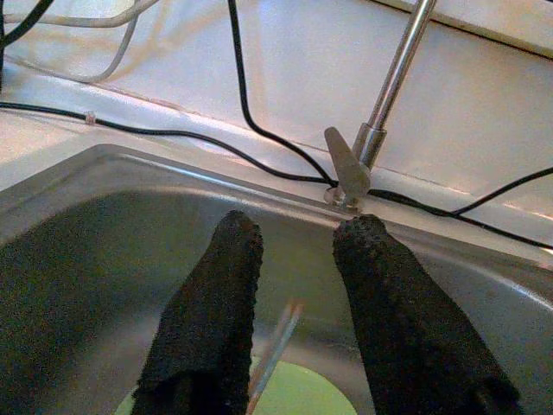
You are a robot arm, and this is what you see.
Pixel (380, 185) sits 430 mm from the camera.
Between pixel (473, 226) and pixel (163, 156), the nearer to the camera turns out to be pixel (163, 156).
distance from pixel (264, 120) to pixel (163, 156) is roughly 123 mm
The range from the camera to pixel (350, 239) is 95 mm.
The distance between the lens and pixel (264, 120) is 408 mm.
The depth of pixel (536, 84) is 377 mm.
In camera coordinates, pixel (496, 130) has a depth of 403 mm.
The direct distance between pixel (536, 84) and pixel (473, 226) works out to 174 mm.
